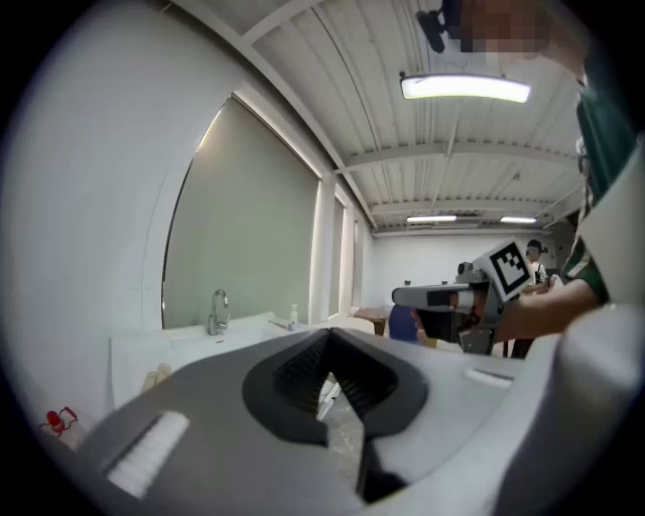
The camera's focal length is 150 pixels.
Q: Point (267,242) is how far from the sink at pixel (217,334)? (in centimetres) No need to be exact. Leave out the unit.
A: 84
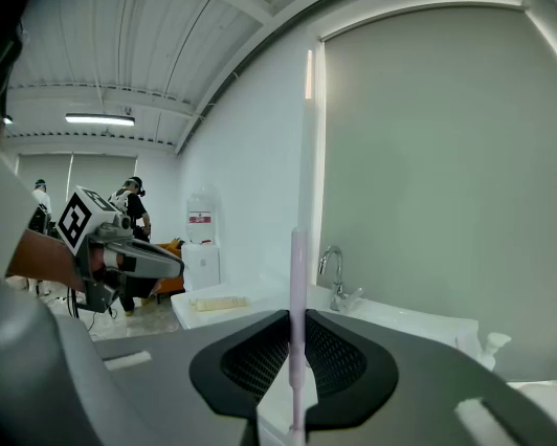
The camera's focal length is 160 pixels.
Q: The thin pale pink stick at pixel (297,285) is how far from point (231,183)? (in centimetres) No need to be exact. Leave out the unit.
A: 130
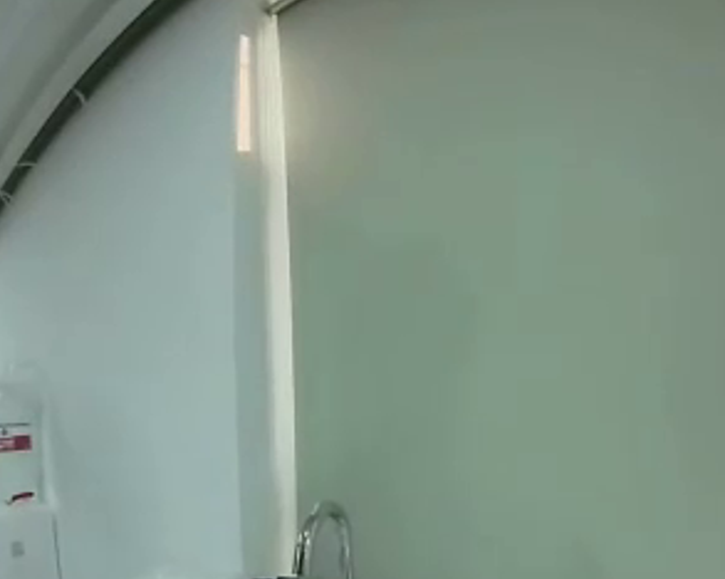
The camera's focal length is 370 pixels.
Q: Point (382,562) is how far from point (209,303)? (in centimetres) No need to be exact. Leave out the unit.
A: 66
